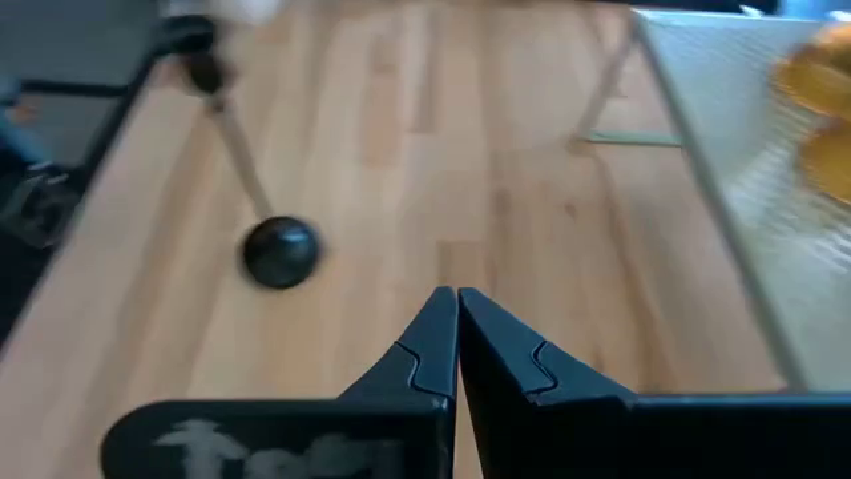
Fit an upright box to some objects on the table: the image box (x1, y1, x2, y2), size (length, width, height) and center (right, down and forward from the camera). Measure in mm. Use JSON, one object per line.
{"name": "black ladle", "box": [162, 15, 322, 289], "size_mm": [201, 59, 203], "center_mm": [-153, -88, 310]}

